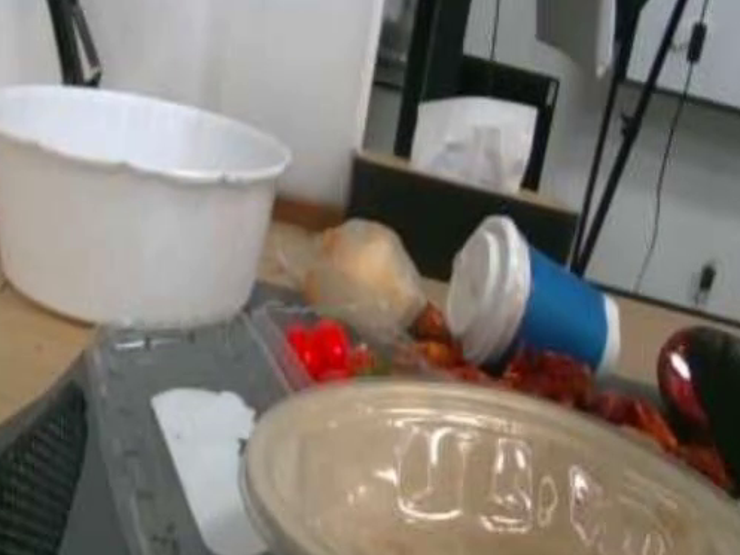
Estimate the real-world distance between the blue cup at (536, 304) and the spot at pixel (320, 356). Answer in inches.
6.7in

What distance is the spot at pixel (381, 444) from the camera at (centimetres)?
30.0cm

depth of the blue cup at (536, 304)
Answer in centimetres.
52.6cm

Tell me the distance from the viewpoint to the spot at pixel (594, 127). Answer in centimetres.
279.0cm

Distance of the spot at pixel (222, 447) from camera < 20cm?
No

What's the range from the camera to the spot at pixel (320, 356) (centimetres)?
45.0cm

